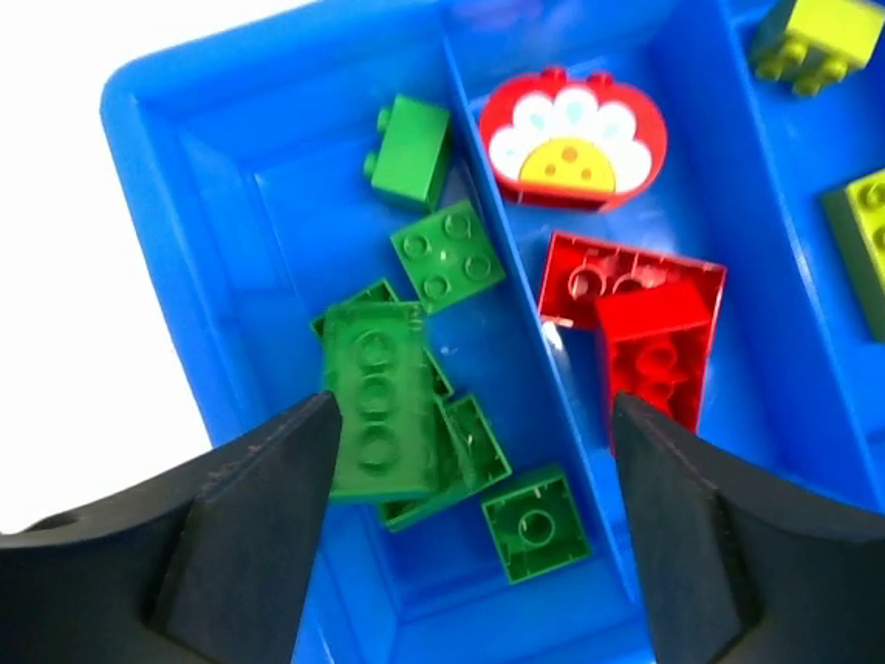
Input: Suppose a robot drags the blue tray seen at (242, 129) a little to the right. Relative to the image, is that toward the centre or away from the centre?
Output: toward the centre
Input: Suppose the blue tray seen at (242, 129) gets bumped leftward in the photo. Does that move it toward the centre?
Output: no
